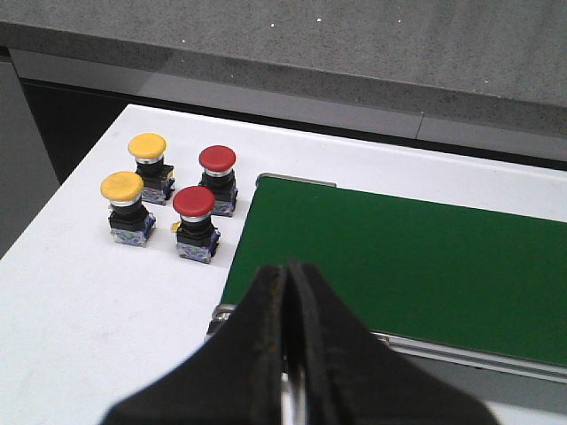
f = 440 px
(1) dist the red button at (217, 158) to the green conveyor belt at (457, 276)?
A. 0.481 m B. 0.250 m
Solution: B. 0.250 m
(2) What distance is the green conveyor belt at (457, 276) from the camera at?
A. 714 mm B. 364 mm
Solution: B. 364 mm
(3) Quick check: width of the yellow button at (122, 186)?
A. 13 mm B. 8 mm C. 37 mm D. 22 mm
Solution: C. 37 mm
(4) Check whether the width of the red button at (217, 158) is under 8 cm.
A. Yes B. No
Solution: A. Yes
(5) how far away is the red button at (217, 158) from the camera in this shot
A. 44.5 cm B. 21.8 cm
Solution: A. 44.5 cm
